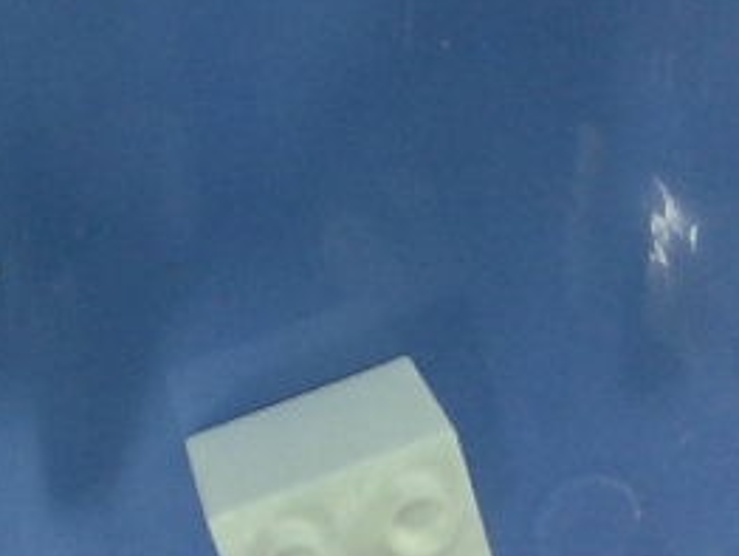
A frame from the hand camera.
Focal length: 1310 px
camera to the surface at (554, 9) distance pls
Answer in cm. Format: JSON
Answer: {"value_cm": 16.5}
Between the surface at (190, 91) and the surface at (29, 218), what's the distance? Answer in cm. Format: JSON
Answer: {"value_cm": 2.5}
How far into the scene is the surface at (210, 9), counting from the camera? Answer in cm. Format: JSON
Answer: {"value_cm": 15.3}
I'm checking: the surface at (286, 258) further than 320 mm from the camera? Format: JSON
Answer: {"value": false}
